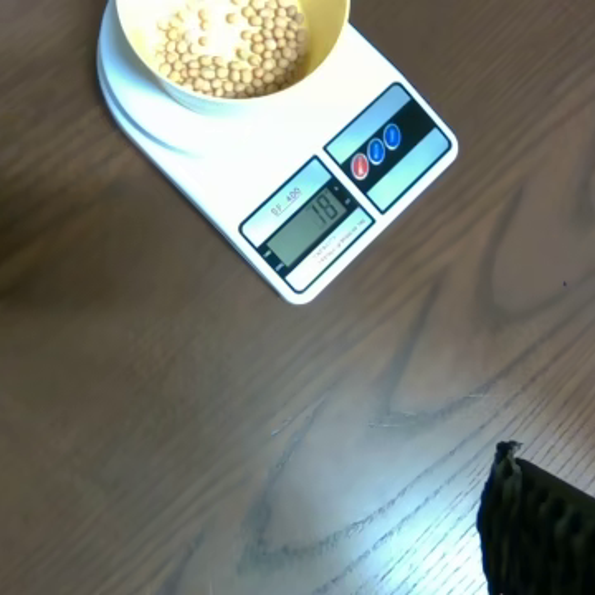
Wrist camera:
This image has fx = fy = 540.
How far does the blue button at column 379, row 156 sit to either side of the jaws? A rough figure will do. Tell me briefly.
4 inches right or so.
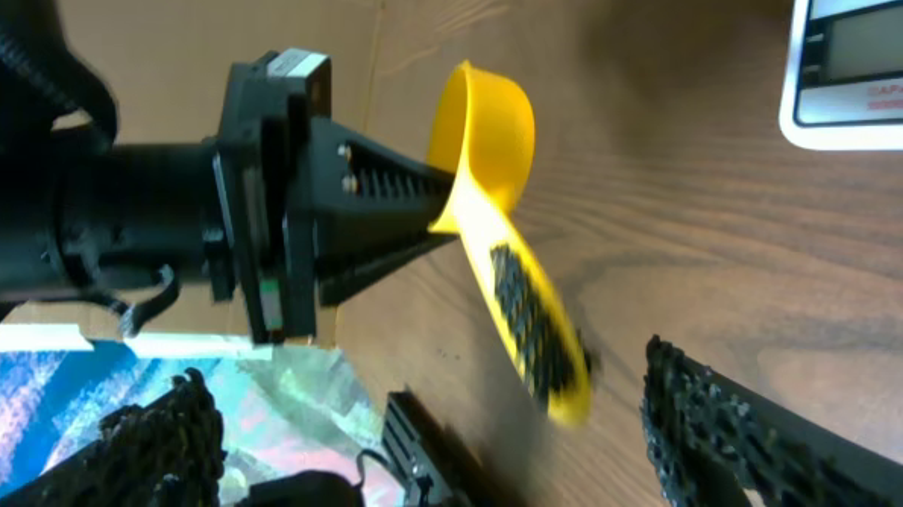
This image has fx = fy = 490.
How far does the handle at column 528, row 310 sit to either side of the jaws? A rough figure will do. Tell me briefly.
1 inch right or so.
